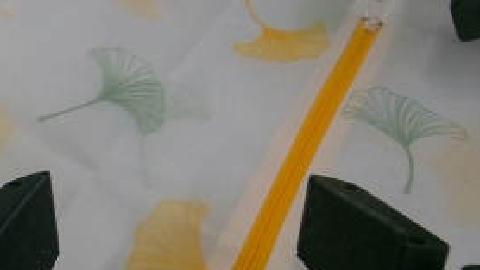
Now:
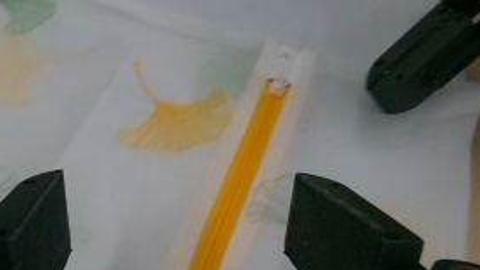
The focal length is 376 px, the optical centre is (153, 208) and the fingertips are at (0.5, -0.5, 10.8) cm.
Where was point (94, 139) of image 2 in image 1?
[213, 48]
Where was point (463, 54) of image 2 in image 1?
out of view
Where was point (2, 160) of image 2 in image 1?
[139, 53]
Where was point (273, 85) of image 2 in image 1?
[367, 22]
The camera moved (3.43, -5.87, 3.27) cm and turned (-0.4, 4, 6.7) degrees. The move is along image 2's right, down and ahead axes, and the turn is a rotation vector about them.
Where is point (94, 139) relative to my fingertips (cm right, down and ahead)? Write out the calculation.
Match in image 1: (213, 48)
Lens distortion: small
With the camera's turn undone = (213, 48) rotated by (0.4, -4, -6.7) degrees = (167, 42)
Parallax in y = 42 - 139 = -97 px
Pixels from centre = 42 - 208 = -166 px
Depth = (focal length × move down - pixels from centre × move ahead) / parallax = (376 × (-5.87) - (-166) × 3.27) / (-97) = (-2207.12 - (-542.82)) / (-97) = -1664.3 / (-97) = 17.2 cm
Right of the camera = (x - centre x) × depth / focal length = (94 - 153) × 17.2 / 376 = -2.7 cm
Down from the camera = (y - centre y) × depth / focal length = (139 - 208) × 17.2 / 376 = -3.2 cm
From the fingertips = (right, down, depth) - fingertips = (-2.7, -3.2, 17.2) - (0.5, -0.5, 10.8) = (-3.2, -2.7, 6.4) cm
Would closing now pinch that exact spot? no
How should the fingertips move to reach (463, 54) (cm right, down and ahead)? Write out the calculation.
Match in image 1: out of view, so can't triangulate
Depth ≈ 14.7 cm
Right of the camera = (x - centre x) × depth / focal length = (463 - 153) × 14.7 / 376 = 12.1 cm
Down from the camera = (y - centre y) × depth / focal length = (54 - 208) × 14.7 / 376 = -6.0 cm
From the fingertips = (right, down, depth) - fingertips = (12.1, -6.0, 14.7) - (0.5, -0.5, 10.8) = (11.6, -5.5, 3.9) cm
Would closing now pinch that exact spot? no
